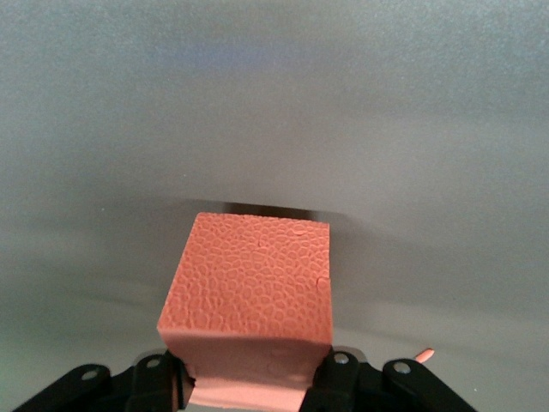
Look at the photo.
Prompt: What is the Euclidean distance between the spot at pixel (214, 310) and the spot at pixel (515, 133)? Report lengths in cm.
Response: My estimate is 13.7 centimeters.

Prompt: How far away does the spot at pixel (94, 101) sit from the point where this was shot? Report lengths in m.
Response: The camera is 0.146 meters from the spot at pixel (94, 101).

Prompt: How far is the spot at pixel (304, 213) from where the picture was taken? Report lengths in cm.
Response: Around 16.5 centimeters.

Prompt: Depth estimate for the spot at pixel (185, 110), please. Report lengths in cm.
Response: It's about 14.5 centimeters away.

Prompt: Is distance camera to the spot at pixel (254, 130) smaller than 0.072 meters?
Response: No.

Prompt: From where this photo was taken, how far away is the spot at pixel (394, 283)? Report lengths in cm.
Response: Around 18.4 centimeters.

